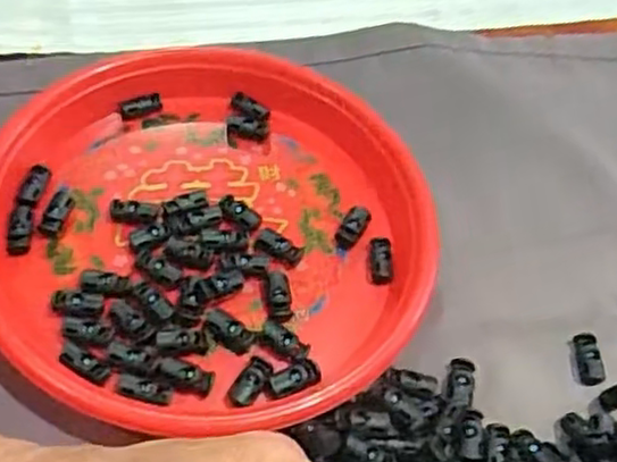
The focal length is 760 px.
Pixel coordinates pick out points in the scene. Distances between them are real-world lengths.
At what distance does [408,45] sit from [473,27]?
84 mm

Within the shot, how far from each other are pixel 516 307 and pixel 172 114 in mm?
247

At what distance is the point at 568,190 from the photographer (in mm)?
511

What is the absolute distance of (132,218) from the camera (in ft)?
1.436

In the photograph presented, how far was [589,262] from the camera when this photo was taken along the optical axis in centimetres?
47.2

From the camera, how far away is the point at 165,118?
49.4 centimetres

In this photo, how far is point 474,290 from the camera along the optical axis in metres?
0.449

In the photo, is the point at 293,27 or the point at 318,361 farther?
the point at 293,27

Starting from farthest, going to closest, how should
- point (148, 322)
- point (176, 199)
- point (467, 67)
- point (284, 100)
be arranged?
1. point (467, 67)
2. point (284, 100)
3. point (176, 199)
4. point (148, 322)

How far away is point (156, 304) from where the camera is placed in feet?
1.328

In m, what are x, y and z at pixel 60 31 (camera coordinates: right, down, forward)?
(-0.178, -0.144, 0.537)

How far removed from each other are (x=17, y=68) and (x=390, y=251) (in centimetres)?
27.6

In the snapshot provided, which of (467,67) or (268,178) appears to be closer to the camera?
(268,178)

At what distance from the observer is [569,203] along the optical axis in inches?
19.78

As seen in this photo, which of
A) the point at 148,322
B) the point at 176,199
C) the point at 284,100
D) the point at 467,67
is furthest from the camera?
the point at 467,67

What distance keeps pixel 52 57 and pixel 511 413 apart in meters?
0.368

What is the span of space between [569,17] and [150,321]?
0.426m

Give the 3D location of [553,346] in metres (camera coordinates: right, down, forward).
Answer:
(0.137, 0.065, 0.435)

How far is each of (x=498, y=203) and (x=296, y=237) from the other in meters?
0.139

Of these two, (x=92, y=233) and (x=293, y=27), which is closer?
(x=92, y=233)

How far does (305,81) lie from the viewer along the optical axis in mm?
494

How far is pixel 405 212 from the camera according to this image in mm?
454

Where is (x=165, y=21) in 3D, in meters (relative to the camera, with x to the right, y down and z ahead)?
(-0.106, -0.155, 0.556)
